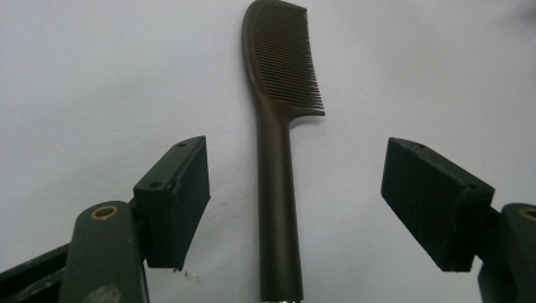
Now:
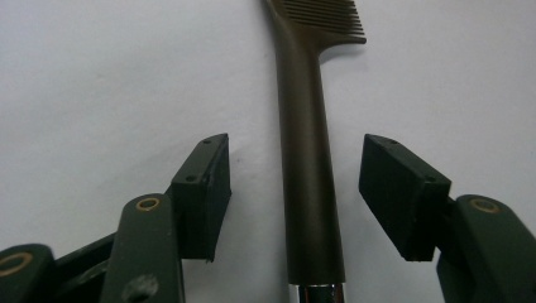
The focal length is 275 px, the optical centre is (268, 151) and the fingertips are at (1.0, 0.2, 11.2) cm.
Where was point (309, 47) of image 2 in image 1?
[280, 117]
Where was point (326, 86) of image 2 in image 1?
[294, 146]
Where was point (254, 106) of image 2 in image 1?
[238, 160]
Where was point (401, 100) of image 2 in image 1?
[350, 160]
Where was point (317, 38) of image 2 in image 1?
[287, 110]
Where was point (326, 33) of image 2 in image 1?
[294, 107]
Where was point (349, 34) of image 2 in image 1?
[312, 108]
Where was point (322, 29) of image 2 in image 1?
[291, 103]
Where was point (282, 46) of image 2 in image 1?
[261, 115]
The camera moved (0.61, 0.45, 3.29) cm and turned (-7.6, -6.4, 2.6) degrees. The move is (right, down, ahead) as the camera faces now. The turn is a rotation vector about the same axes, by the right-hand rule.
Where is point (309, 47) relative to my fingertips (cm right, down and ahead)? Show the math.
Same point in image 1: (280, 117)
Lens distortion: small
Without the rotation = (280, 117) rotated by (7.6, 6.4, -2.6) degrees = (309, 77)
Shift in y = 77 - 47 = 30 px
Pixels from centre = 77 - 151 = -74 px
Depth = (focal length × move down - pixels from centre × move ahead) / shift = (275 × 0.45 - (-74) × 3.29) / 30 = (123.75 - (-243.46)) / 30 = 367.21 / 30 = 12.2 cm
Right of the camera = (x - centre x) × depth / focal length = (309 - 268) × 12.2 / 275 = 1.8 cm
Down from the camera = (y - centre y) × depth / focal length = (47 - 151) × 12.2 / 275 = -4.6 cm
Offset = (right, down, depth) - fingertips = (1.8, -4.6, 12.2) - (1.0, 0.2, 11.2) = (0.8, -4.8, 1.0) cm
Between the fingers? no
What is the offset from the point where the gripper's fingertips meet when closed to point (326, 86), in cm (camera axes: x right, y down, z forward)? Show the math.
Same point in image 1: (294, 146)
Lens distortion: small
Without the rotation = (294, 146) rotated by (7.6, 6.4, -2.6) degrees = (325, 107)
Shift in y = 107 - 86 = 21 px
Pixels from centre = 107 - 151 = -44 px
Depth = (focal length × move down - pixels from centre × move ahead) / shift = (275 × 0.45 - (-44) × 3.29) / 21 = (123.75 - (-144.76)) / 21 = 268.51 / 21 = 12.8 cm
Right of the camera = (x - centre x) × depth / focal length = (326 - 268) × 12.8 / 275 = 2.7 cm
Down from the camera = (y - centre y) × depth / focal length = (86 - 151) × 12.8 / 275 = -3.0 cm
Offset = (right, down, depth) - fingertips = (2.7, -3.0, 12.8) - (1.0, 0.2, 11.2) = (1.7, -3.2, 1.6) cm
Between the fingers? no
